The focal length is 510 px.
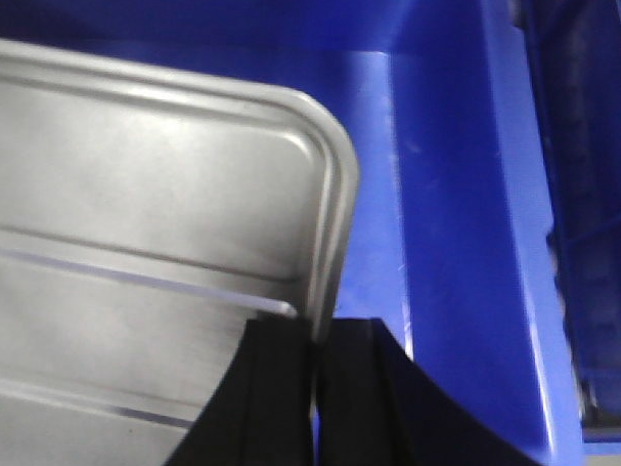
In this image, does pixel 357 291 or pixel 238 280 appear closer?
pixel 238 280

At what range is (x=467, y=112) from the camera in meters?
0.323

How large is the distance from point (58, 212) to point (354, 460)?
98mm

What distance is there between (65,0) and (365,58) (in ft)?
0.830

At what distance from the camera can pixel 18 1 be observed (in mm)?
397

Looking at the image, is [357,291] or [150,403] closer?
[150,403]

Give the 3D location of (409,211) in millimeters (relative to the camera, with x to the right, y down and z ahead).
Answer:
(78, -17, 400)

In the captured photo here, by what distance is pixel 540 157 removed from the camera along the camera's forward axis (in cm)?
27.7

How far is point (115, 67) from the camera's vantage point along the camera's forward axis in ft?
0.366

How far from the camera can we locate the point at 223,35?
0.439 m

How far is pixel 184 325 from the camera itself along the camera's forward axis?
130 millimetres

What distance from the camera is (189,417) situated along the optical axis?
0.141 metres

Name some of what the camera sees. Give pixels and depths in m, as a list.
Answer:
- blue box (451, 191): 0.339 m
- silver tray (135, 191): 0.126 m

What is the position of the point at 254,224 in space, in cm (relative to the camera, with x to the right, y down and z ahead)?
(-1.3, -0.2, 12.1)

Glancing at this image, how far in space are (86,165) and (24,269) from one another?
35 mm

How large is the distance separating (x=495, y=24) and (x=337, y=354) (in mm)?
274

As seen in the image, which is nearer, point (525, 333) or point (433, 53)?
point (525, 333)

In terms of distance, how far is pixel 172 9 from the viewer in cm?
40.9
